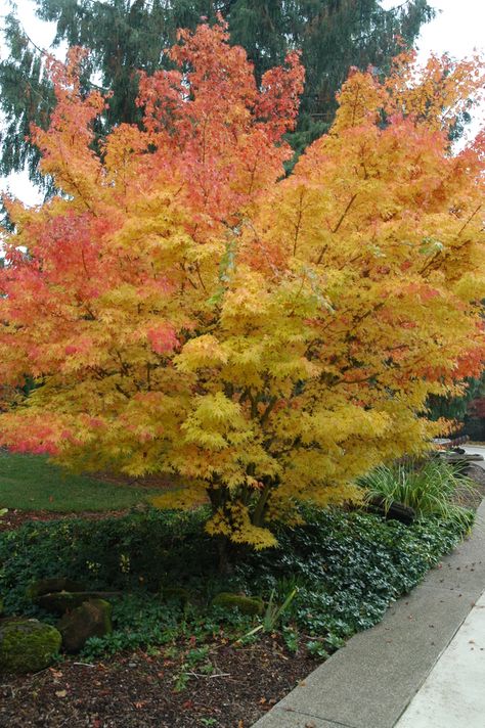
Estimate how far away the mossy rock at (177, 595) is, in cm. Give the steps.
Edges: (163, 589), (188, 599)
Real size ≈ 24.9 cm
Apparent size = √((188 - 163)² + (599 - 589)²) = 27 px
Focal length ≈ 620 px
Distance = focal length × real size / apparent size = 620 × 24.9 / 27 = 571.8 cm
